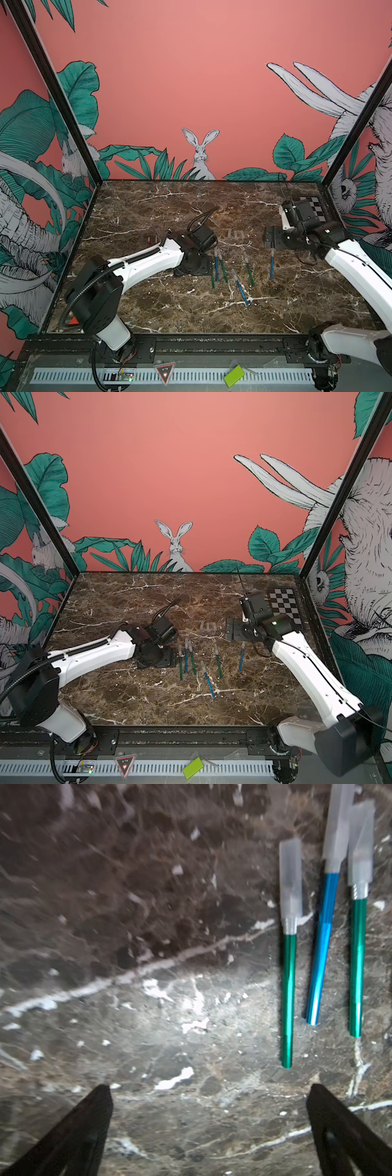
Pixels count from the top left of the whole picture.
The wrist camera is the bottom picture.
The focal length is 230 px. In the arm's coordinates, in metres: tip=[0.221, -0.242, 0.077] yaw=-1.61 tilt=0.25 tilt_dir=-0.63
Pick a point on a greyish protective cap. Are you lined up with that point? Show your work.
Greyish protective cap: at (291, 877)
Spot straight below the gripper: (194, 1020)
Gap right in the image: about 0.057 m
Gap up in the image: about 0.086 m
Image right, in the arm's axes = (cos(yaw), sin(yaw)) = (cos(-1.61), sin(-1.61)) = (-0.039, -0.999)
Image up, in the arm's axes = (-sin(yaw), cos(yaw)) = (0.999, -0.039)
Move = gap right * image right + gap up * image up = 0.057 * (-0.039, -0.999) + 0.086 * (0.999, -0.039) = (0.084, -0.060) m
Goal = tip + move = (0.221, -0.242) + (0.084, -0.060) = (0.305, -0.302) m
Length of the move = sqrt(0.084^2 + (-0.060)^2) = 0.103 m
Lined up (within 0.02 m)? 0.103 >= 0.02, so no
